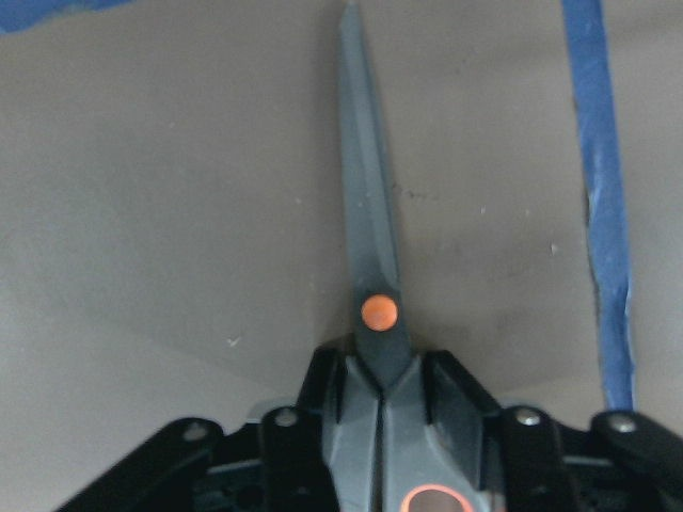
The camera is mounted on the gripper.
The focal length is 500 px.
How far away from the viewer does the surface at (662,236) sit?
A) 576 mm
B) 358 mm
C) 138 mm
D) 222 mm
C)
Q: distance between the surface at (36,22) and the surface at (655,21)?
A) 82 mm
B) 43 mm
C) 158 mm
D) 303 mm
C)
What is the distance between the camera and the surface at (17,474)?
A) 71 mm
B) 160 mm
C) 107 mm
B)
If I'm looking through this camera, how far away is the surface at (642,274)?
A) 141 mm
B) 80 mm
A)
